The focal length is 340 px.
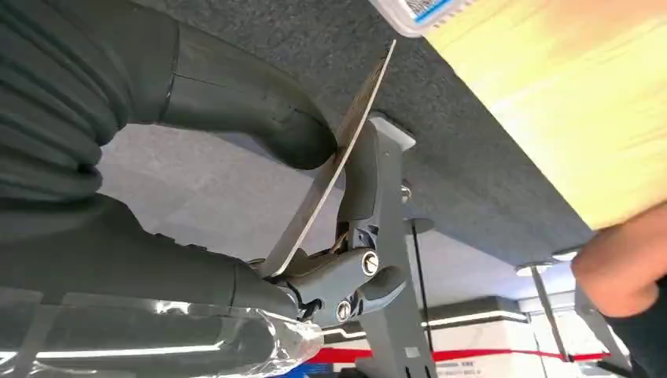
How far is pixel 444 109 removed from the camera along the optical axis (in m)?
1.35

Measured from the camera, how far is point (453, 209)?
2169 mm

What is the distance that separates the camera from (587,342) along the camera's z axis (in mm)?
4474

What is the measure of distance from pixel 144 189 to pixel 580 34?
196.1 cm

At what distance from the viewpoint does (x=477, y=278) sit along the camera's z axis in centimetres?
374.7

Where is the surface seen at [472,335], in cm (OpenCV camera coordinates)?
(187.5, 196.5, 462.6)

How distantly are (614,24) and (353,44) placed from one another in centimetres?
96.0

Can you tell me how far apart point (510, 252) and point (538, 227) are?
1.878 feet

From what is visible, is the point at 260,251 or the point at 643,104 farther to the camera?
the point at 260,251

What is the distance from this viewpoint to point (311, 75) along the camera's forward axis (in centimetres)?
117.2

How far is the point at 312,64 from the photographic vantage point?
1133 mm

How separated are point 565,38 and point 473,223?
7.708 ft

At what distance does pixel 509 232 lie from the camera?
2.57 metres

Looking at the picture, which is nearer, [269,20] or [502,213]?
[269,20]

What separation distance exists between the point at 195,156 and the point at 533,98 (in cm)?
152.2

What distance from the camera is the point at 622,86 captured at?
235 mm

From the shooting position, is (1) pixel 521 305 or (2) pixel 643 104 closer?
(2) pixel 643 104

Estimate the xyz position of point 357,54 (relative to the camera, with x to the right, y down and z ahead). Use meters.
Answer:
(0.073, -0.446, 1.109)

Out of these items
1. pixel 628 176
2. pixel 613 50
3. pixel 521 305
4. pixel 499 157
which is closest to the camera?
pixel 613 50

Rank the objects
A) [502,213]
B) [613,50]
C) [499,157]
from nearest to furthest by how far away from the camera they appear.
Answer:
[613,50] → [499,157] → [502,213]

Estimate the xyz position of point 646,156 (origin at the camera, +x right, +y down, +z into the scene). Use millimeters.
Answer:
(290, -33, 314)

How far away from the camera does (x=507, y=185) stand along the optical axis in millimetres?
1921

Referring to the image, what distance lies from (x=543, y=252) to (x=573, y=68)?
337.4 centimetres
